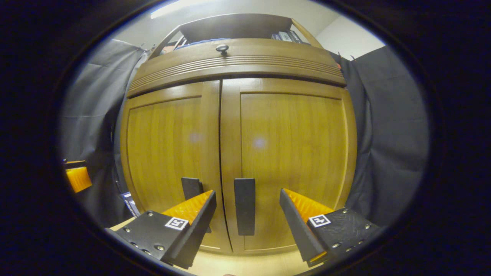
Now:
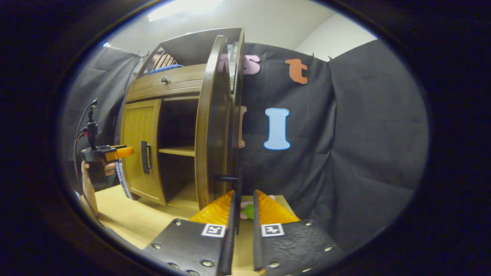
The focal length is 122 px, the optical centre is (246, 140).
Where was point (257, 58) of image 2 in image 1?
hidden
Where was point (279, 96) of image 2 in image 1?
hidden
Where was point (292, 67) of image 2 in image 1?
hidden
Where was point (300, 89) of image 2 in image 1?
hidden
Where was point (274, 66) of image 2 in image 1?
hidden
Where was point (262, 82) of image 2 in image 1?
hidden
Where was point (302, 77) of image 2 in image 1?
hidden
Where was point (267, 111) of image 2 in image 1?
hidden
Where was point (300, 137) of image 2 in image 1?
hidden
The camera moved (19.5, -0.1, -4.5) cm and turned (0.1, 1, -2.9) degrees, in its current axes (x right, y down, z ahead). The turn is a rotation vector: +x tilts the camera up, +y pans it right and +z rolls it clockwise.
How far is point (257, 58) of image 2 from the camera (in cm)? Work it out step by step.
Match in image 1: hidden, so can't triangulate
Depth by eye ≈ 75.4 cm
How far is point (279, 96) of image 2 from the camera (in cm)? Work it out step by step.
Match in image 1: hidden, so can't triangulate
Depth by eye ≈ 78.9 cm
